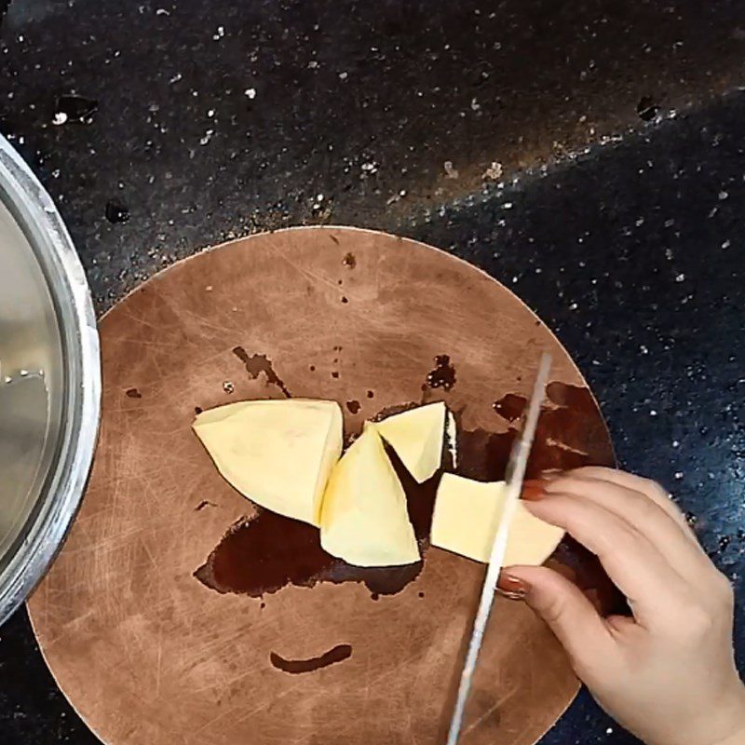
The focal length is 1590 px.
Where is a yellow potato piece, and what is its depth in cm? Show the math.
Location: (276, 451)
Opposite edges: (194, 421), (330, 469)
Apparent size = √((330 - 194)² + (469 - 421)²) = 144 px
Real size ≈ 6.7 cm
Distance = focal length × real size / apparent size = 1590 × 6.7 / 144 = 74.0 cm
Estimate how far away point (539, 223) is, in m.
0.82
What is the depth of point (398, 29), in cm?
81.4
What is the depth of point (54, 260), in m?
0.66
